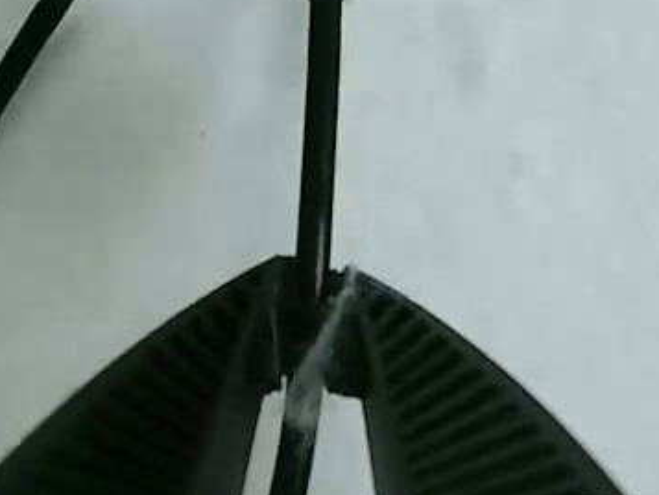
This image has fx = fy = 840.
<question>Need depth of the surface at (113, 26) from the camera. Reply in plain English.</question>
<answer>The distance from the camera to the surface at (113, 26) comes out to 162 mm.</answer>
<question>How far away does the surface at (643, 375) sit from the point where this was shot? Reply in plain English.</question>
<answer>Looking through the camera, the surface at (643, 375) is about 180 mm away.</answer>
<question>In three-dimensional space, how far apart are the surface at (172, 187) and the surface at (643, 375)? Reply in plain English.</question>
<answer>The surface at (643, 375) lies at a distance from the surface at (172, 187) of about 106 mm.</answer>
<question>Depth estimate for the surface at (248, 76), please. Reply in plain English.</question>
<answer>From the lens, the surface at (248, 76) is about 163 mm away.</answer>
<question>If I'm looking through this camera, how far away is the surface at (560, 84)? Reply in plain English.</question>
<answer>From the viewpoint of this photo, the surface at (560, 84) is 158 mm away.</answer>
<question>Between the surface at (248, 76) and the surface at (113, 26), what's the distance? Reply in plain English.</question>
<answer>The surface at (113, 26) lies at a distance from the surface at (248, 76) of about 28 mm.</answer>
